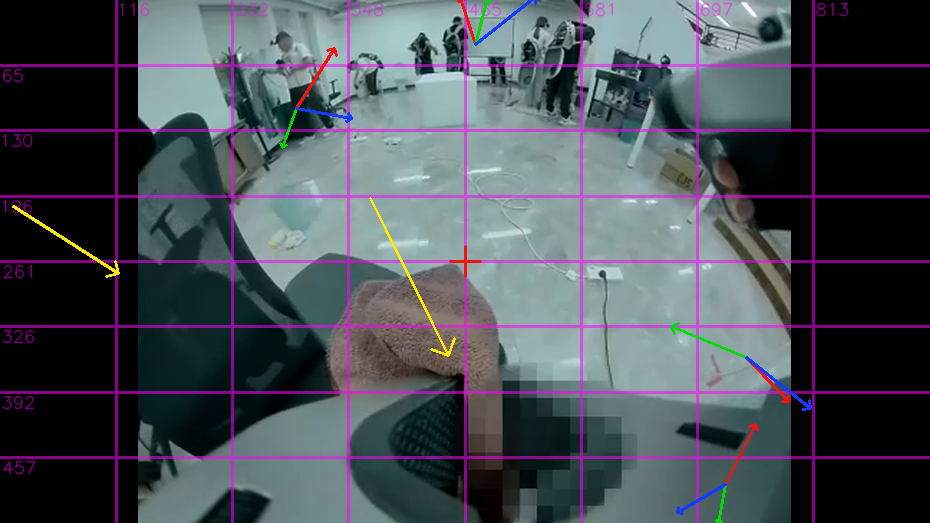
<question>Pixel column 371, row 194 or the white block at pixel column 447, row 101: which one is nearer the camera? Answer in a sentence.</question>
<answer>Pixel column 371, row 194 is nearer the lens.</answer>
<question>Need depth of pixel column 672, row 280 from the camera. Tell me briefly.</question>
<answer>Around 3.1 ft.</answer>
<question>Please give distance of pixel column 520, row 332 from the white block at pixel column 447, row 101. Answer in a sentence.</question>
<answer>That's roughly 9.2 ft.</answer>
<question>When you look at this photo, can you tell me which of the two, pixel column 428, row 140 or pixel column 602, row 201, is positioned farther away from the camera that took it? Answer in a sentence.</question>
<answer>The more distant is pixel column 428, row 140.</answer>
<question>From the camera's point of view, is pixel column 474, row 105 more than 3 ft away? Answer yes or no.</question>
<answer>Yes.</answer>
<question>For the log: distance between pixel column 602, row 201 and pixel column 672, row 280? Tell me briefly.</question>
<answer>Around 2.5 ft, point to point.</answer>
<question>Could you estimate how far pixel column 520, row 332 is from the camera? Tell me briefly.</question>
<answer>Roughly 2.9 ft.</answer>
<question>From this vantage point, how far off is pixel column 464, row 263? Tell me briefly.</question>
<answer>Approximately 3.7 ft.</answer>
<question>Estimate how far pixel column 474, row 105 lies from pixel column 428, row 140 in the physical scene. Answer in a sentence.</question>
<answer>That's roughly 2.7 ft.</answer>
